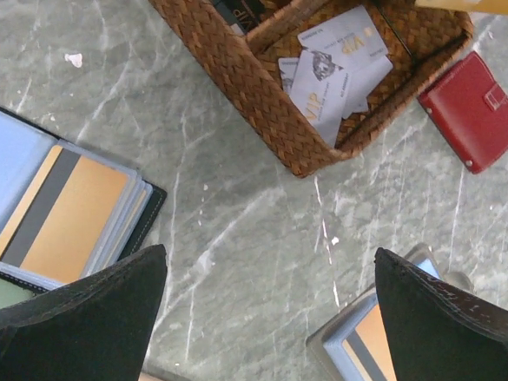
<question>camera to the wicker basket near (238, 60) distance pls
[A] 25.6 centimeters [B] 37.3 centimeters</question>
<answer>[A]</answer>
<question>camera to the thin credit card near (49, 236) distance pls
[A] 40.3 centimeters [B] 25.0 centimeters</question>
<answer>[B]</answer>
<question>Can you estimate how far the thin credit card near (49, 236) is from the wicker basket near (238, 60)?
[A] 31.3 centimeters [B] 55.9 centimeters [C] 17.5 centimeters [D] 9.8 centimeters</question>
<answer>[C]</answer>
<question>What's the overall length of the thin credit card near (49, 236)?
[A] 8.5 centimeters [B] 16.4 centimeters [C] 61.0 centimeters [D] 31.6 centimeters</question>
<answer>[A]</answer>
